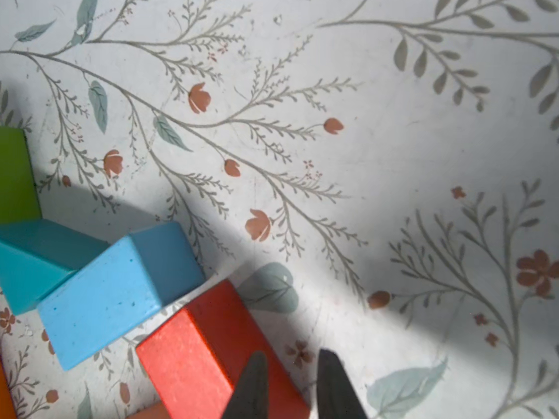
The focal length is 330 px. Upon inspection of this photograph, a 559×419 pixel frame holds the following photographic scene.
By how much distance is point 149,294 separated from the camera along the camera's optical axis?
12.3 cm

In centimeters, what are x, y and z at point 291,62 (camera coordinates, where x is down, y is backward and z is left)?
(-5.3, -12.5, -0.5)

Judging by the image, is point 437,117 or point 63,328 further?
point 63,328

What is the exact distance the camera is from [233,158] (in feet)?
0.452

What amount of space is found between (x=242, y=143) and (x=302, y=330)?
7.3 centimetres

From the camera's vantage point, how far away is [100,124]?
16.0 centimetres

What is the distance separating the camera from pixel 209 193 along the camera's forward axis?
0.143m

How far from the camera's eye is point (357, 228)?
0.404 ft

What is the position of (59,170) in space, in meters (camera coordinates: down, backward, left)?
(-0.019, -0.171, 0.109)

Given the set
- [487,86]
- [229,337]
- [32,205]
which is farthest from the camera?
[32,205]

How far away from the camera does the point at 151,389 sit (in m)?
0.163

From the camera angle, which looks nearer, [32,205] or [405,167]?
[405,167]

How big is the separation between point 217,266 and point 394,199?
77mm

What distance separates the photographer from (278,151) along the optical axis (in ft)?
0.429

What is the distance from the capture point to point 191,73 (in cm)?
14.1

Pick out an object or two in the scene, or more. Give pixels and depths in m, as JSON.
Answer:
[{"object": "red brick", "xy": [215, 353], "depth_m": 0.117}]

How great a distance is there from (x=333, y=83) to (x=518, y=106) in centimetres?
6.1
